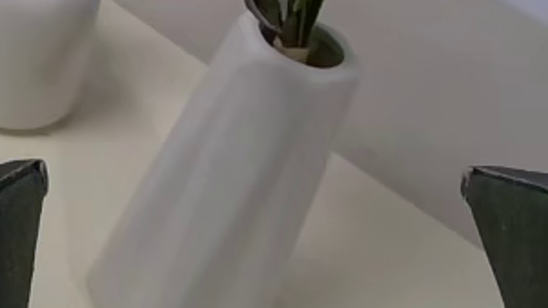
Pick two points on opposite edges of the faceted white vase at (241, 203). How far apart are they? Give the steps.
True span: about 6.0 cm
Edges: (153, 164), (300, 229)
Apparent span = sqrt((300 - 153)^2 + (229 - 164)^2) = 161 px
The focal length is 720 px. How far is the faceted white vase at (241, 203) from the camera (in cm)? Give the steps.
Distance from the camera = focal length * true span / apparent span = 720 * 6.0 / 161 = 26.8 cm
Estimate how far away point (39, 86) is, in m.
0.364
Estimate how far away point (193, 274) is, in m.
0.270
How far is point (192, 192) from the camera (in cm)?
26.2
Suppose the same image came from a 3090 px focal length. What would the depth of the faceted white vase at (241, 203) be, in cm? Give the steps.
Distance from the camera = focal length * true span / apparent span = 3090 * 6.0 / 161 = 115.2 cm
